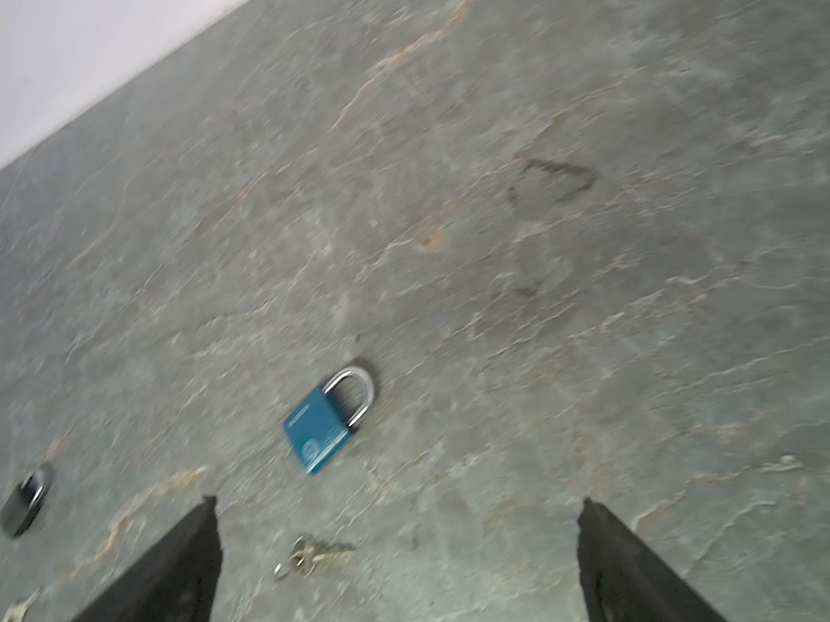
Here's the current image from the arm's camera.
If I nudge the blue padlock located at [315, 425] horizontally to decrease its separation from the gripper, does it move left or right?
(A) right
(B) left
Answer: (A) right
Tapping the blue padlock located at [315, 425] on its right side as the camera sees it: will that move the blue padlock located at [315, 425] away from the black padlock located at [23, 502]?
(A) yes
(B) no
Answer: (B) no
